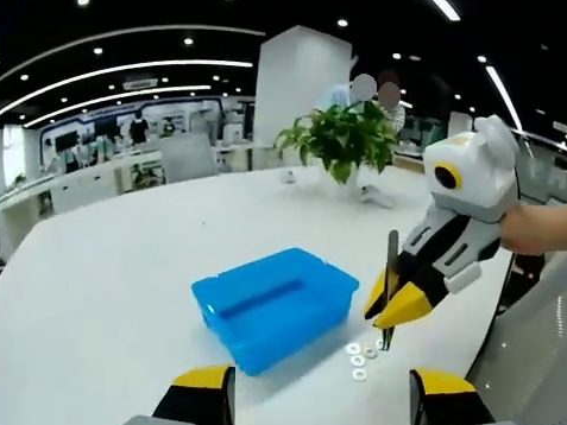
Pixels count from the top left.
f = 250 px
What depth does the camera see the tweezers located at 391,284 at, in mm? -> 190 millimetres
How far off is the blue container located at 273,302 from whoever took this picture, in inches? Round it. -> 13 inches
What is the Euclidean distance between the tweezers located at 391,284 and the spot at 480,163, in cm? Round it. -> 12 centimetres
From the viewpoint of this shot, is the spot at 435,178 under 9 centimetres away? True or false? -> False
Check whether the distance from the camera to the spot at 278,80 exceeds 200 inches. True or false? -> False
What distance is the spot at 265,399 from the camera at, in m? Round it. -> 0.19 metres
